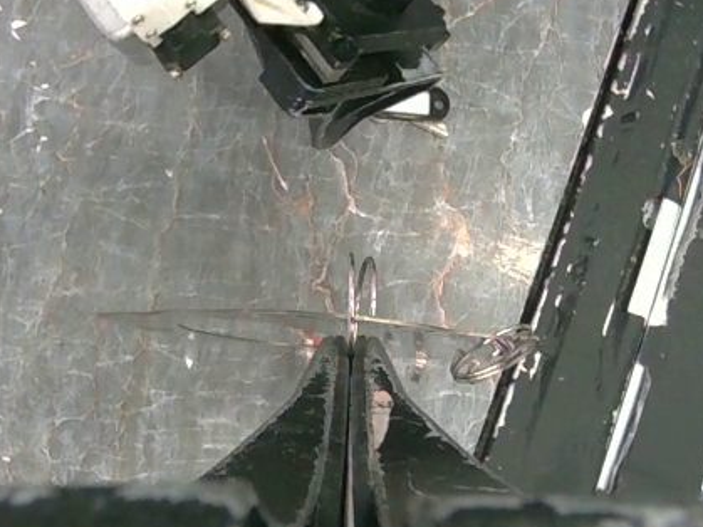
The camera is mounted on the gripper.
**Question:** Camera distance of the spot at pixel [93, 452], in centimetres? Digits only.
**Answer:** 38.2

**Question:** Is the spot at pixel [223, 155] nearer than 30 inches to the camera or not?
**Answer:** yes

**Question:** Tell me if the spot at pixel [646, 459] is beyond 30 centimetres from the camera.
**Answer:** yes

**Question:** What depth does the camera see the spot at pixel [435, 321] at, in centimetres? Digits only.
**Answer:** 39.7

